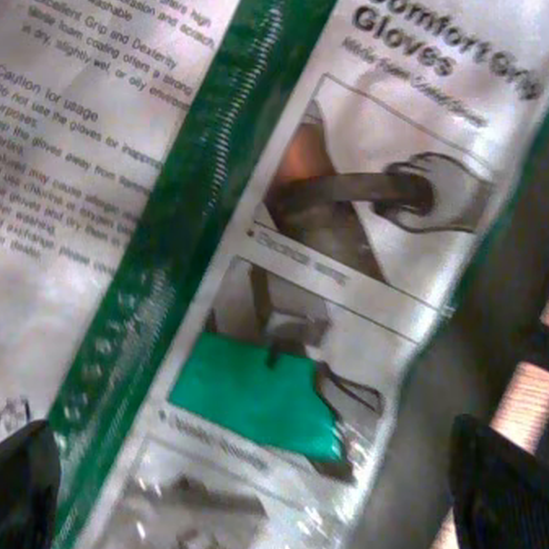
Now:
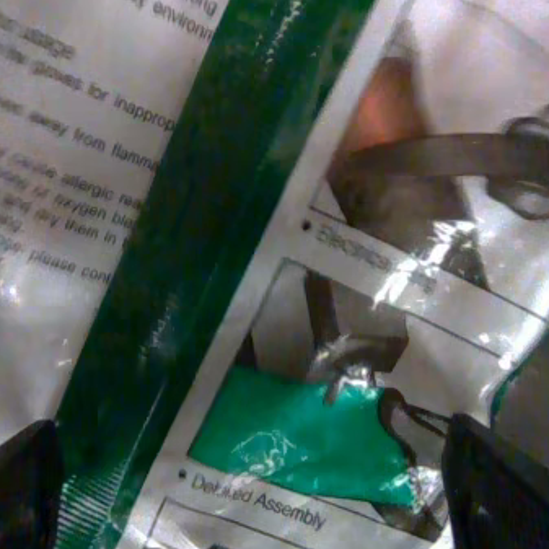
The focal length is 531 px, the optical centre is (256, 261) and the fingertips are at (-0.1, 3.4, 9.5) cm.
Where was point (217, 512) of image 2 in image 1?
[189, 449]
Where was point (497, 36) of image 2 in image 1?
[378, 111]
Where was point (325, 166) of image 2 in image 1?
[263, 193]
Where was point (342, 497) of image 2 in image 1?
[283, 448]
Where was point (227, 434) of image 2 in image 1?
[197, 384]
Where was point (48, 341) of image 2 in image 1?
[68, 313]
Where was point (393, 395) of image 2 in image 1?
[321, 366]
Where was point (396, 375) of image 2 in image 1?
[323, 349]
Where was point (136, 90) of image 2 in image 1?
[136, 141]
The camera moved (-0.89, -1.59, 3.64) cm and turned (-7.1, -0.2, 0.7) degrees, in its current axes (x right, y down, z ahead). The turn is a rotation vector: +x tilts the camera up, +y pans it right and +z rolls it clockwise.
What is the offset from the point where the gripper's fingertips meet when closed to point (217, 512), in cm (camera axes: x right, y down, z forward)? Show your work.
Match in image 1: (189, 449)
Lens distortion: small
Corrected for the turn = (189, 449) rotated by (7.1, 0.2, -0.7) degrees = (195, 378)
Disparity in y = 378 - 512 = -134 px
Pixels from centre = 378 - 261 = 117 px
Depth = (focal length · move down - pixels from centre · move ahead) / disparity = (531 · (-1.59) - 117 · 3.64) / (-134) = (-844.29 - 425.88) / (-134) = -1270.17 / (-134) = 9.5 cm
Right of the camera = (x - centre x) · depth / focal length = (217 - 256) · 9.5 / 531 = -0.7 cm
Down from the camera = (y - centre y) · depth / focal length = (512 - 261) · 9.5 / 531 = 4.5 cm
Offset = (right, down, depth) - fingertips = (-0.7, 4.5, 9.5) - (-0.1, 3.4, 9.5) = (-0.6, 1.1, 0.0) cm
Between the fingers? maybe
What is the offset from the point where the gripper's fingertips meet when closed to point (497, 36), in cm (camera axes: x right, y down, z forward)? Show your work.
Match in image 1: (378, 111)
Lens distortion: small
Corrected for the turn = (378, 111) rotated by (7.1, 0.2, -0.7) degrees = (383, 35)
Disparity in x = 383 - 497 = -114 px
Pixels from centre = 383 - 256 = 127 px
Depth = (focal length · move right - pixels from centre · move ahead) / disparity = (531 · (-0.89) - 127 · 3.64) / (-114) = (-472.59 - 462.28) / (-114) = -934.87 / (-114) = 8.2 cm
Right of the camera = (x - centre x) · depth / focal length = (497 - 256) · 8.2 / 531 = 3.7 cm
Down from the camera = (y - centre y) · depth / focal length = (36 - 261) · 8.2 / 531 = -3.5 cm
Offset = (right, down, depth) - fingertips = (3.7, -3.5, 8.2) - (-0.1, 3.4, 9.5) = (3.8, -6.9, -1.3) cm
Between the fingers? no
